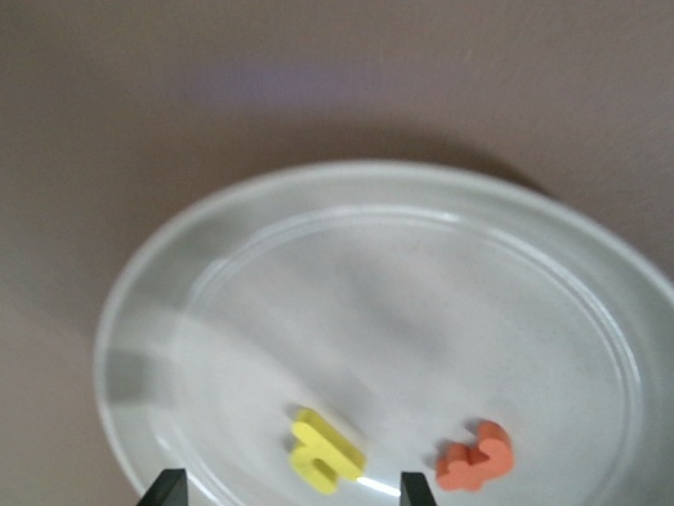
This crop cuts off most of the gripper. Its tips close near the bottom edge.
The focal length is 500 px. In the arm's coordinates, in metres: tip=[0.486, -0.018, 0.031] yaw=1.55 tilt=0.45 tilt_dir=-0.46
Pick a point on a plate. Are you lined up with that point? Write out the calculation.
Plate: pixel (413, 302)
Going straight down, the gripper lands at: (313, 437)
Offset right in the picture ≈ 0.032 m
Offset up in the picture ≈ 0.059 m
Picture right, in the arm's axes = (cos(yaw), sin(yaw)) = (cos(1.55), sin(1.55)) = (0.021, 1.000)
Picture up, in the arm's axes = (-sin(yaw), cos(yaw)) = (-1.000, 0.021)
Move = offset right × picture right + offset up × picture up = 0.032 × (0.021, 1.000) + 0.059 × (-1.000, 0.021) = (-0.058, 0.033) m
New position = tip + move = (0.486, -0.018) + (-0.058, 0.033) = (0.428, 0.015) m
Distance to move = √((-0.058)² + 0.033²) = 0.067 m
Lined up (within 0.02 m)? 0.067 ≥ 0.02, so no
